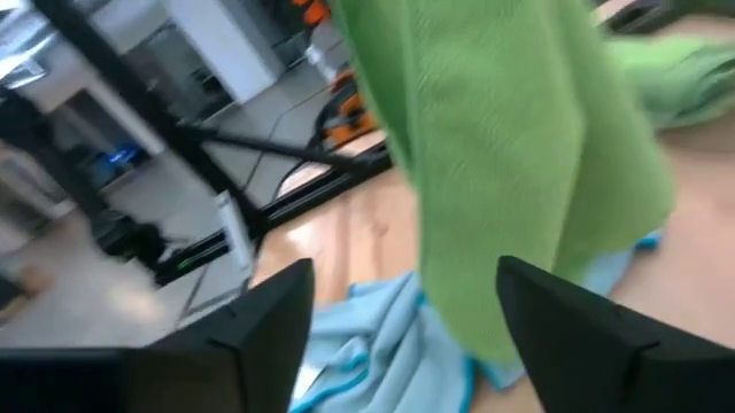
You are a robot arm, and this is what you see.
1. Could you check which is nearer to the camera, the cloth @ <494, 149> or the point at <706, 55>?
the cloth @ <494, 149>
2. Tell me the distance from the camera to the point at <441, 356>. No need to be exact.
approx. 298 millimeters
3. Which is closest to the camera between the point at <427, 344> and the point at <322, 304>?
the point at <427, 344>
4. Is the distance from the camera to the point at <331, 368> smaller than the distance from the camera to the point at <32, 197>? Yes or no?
yes
